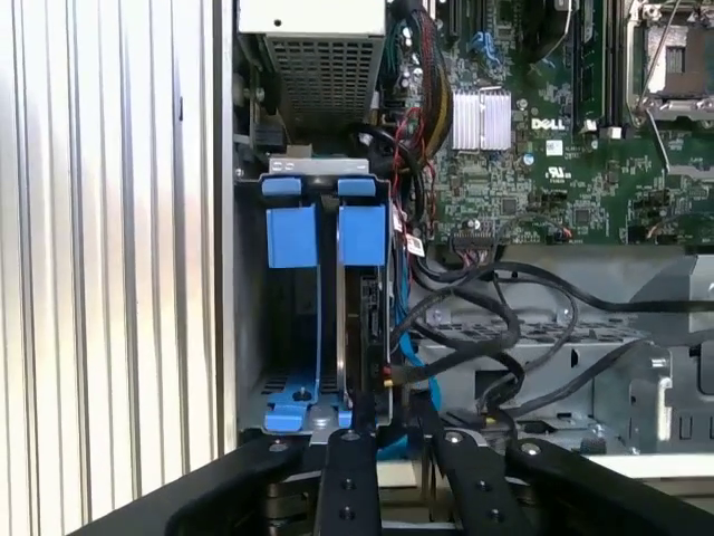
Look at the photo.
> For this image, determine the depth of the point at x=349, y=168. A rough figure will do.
20 centimeters
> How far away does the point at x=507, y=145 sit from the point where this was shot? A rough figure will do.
33 centimeters
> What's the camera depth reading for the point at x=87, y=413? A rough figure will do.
34 centimeters
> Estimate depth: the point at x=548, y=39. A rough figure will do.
28 centimeters
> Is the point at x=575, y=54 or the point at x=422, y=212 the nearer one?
the point at x=422, y=212
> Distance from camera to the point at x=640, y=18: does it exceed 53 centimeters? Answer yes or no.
no
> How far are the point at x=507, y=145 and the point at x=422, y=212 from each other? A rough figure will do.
11 centimeters
